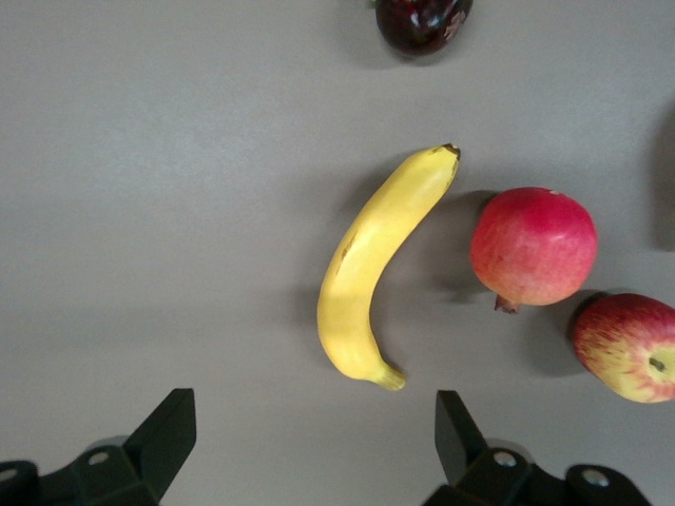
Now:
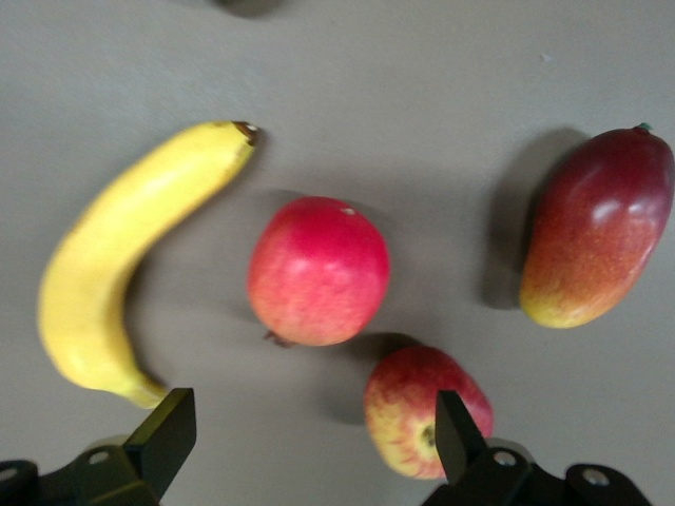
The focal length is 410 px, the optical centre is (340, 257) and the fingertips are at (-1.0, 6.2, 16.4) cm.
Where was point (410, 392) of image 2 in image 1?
[632, 328]
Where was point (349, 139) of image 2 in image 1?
[522, 138]
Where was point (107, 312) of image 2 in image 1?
[368, 314]
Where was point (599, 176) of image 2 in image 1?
out of view
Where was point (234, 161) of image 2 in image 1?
[451, 175]
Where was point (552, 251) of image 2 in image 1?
out of view
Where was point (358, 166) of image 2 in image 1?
[532, 158]
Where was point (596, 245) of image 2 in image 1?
out of view
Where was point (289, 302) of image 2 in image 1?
[535, 269]
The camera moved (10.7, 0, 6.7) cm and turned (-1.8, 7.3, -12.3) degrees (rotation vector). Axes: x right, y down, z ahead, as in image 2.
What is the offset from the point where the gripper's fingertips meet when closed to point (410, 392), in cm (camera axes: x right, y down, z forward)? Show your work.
Same point in image 1: (632, 328)
Lens distortion: small
Corrected for the turn = (632, 328) rotated by (1.8, -7.3, 12.3) degrees = (540, 360)
Shift in x = 540 − 410 = 130 px
Pixels from centre = 540 − 340 = 200 px
Depth = (focal length × move right − pixels from centre × move ahead) / shift = (410 × 10.7 − 200 × 6.7) / 130 = (4387 − 1340) / 130 = 3047 / 130 = 23.4 cm
Right of the camera = (x − centre x) × depth / focal length = (410 − 340) × 23.4 / 410 = 4.0 cm
Down from the camera = (y − centre y) × depth / focal length = (392 − 257) × 23.4 / 410 = 7.7 cm
Offset = (right, down, depth) − fingertips = (4.0, 7.7, 23.4) − (-1.0, 6.2, 16.4) = (5.0, 1.5, 7.0) cm
Between the fingers? no
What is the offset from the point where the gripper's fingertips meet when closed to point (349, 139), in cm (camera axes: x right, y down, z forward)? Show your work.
Same point in image 1: (522, 138)
Lens distortion: small
Corrected for the turn = (522, 138) rotated by (1.8, -7.3, 12.3) degrees = (485, 165)
Shift in x = 485 − 349 = 136 px
Pixels from centre = 485 − 340 = 145 px
Depth = (focal length × move right − pixels from centre × move ahead) / shift = (410 × 10.7 − 145 × 6.7) / 136 = (4387 − 971.5) / 136 = 3415.5 / 136 = 25.1 cm
Right of the camera = (x − centre x) × depth / focal length = (349 − 340) × 25.1 / 410 = 0.6 cm
Down from the camera = (y − centre y) × depth / focal length = (139 − 257) × 25.1 / 410 = -7.2 cm
Offset = (right, down, depth) − fingertips = (0.6, -7.2, 25.1) − (-1.0, 6.2, 16.4) = (1.6, -13.4, 8.7) cm
Between the fingers? no
